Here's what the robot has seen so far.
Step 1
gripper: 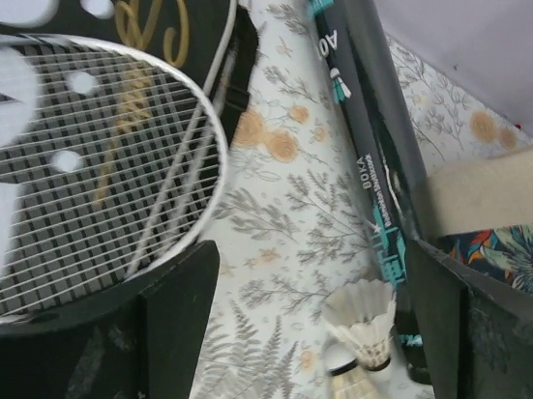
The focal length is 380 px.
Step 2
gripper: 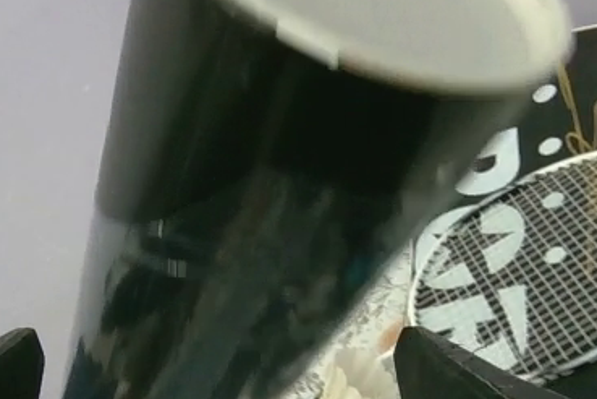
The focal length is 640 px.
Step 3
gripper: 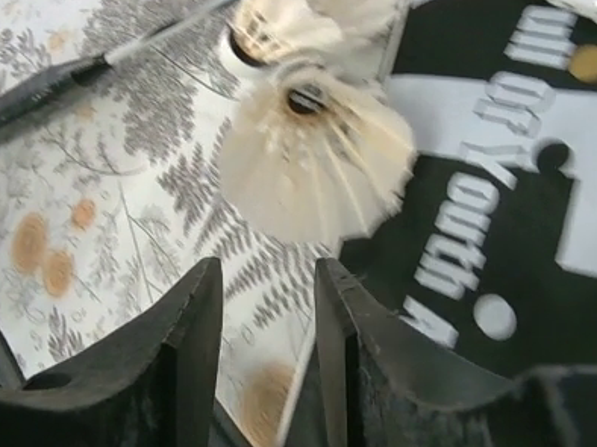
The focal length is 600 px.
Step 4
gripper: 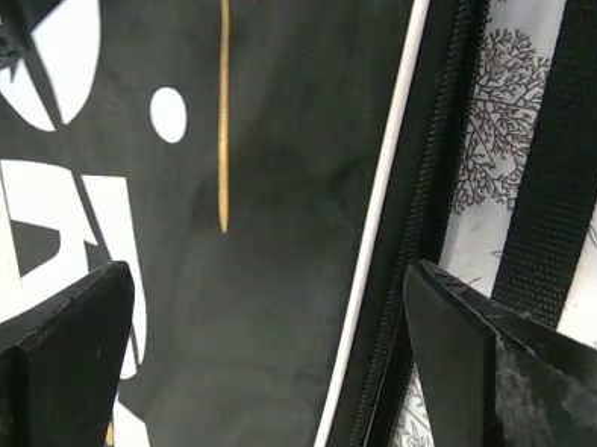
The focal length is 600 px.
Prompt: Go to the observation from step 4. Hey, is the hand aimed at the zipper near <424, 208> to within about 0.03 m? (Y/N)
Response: N

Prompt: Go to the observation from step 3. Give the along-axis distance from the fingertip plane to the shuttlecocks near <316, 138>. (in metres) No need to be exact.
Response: Approximately 0.08 m.

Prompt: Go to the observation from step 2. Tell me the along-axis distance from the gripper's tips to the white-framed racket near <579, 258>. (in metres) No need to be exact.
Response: About 0.24 m, forward only.

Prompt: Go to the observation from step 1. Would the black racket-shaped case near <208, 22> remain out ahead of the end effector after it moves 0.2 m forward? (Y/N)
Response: Y

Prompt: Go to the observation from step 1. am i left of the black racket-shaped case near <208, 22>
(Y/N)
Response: N

